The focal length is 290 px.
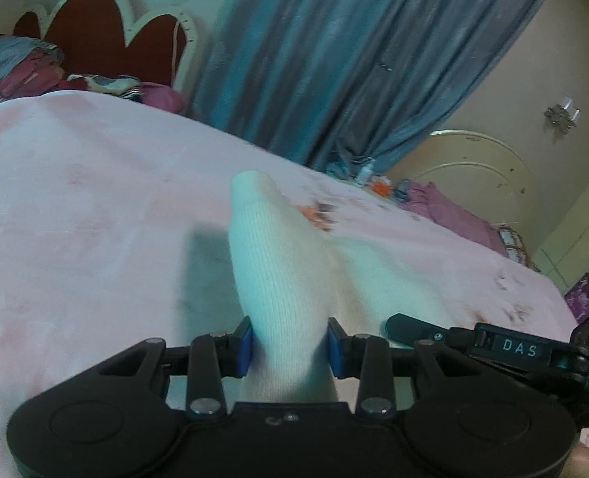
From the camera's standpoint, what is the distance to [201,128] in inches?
18.65

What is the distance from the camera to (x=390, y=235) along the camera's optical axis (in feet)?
1.569

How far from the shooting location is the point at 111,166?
28.4 centimetres

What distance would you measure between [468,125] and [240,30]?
56.63 inches

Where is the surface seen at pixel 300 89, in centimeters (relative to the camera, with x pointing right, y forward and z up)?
(3.0, 136.9, 78.0)

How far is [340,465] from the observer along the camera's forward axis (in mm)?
41

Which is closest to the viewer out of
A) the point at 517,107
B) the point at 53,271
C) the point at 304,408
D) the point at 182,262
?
the point at 304,408

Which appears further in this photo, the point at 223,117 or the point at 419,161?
the point at 419,161

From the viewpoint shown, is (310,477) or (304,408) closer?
(310,477)

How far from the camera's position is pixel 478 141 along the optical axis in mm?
1552

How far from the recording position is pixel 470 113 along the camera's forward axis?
144.7 cm

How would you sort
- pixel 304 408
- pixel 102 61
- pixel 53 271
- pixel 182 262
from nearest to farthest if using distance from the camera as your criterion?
pixel 304 408
pixel 53 271
pixel 182 262
pixel 102 61

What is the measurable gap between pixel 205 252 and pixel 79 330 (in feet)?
0.482

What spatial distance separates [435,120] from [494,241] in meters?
1.049

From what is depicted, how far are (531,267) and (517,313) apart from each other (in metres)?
2.647

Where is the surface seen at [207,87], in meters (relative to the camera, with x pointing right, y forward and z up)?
(-0.452, 1.320, 0.800)

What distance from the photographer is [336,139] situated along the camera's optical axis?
1.527 m

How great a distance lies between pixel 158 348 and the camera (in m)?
0.086

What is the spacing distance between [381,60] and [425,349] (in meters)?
1.554

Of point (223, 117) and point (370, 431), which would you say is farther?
point (223, 117)

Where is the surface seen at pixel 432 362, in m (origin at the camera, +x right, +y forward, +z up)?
(0.044, 0.079, -0.039)

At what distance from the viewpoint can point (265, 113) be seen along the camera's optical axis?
1.432 metres

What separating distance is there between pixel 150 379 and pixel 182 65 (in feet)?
5.271
